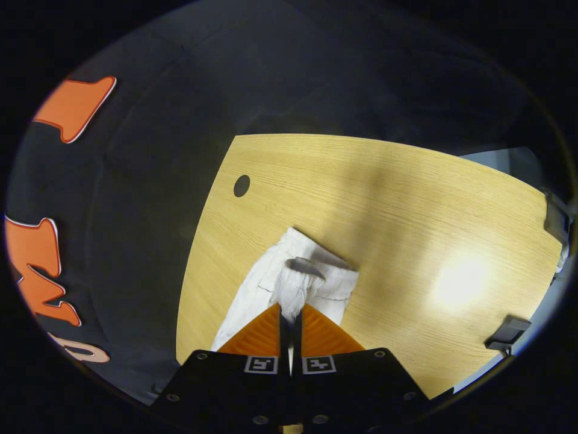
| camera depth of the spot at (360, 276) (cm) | 22.3 |
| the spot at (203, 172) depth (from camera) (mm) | 422 |
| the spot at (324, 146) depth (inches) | 12.2 |
